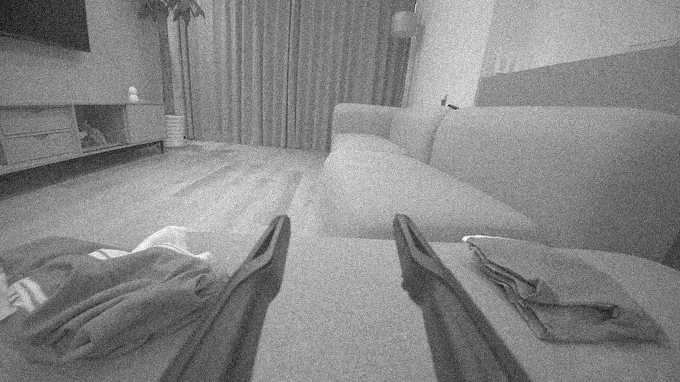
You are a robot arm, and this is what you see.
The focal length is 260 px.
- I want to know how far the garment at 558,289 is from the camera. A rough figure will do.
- The camera is 0.28 metres from the garment at 558,289.
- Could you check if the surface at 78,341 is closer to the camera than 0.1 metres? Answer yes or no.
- no
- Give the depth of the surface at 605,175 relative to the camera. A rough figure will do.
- About 0.61 metres.
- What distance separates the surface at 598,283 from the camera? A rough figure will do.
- That's 0.30 metres.
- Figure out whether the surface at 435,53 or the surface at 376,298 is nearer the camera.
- The surface at 376,298, I think.
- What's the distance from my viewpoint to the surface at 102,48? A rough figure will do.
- 2.10 metres.
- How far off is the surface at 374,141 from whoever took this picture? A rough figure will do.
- The camera is 2.20 metres from the surface at 374,141.
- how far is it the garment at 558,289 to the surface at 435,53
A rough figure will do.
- My estimate is 2.77 metres.
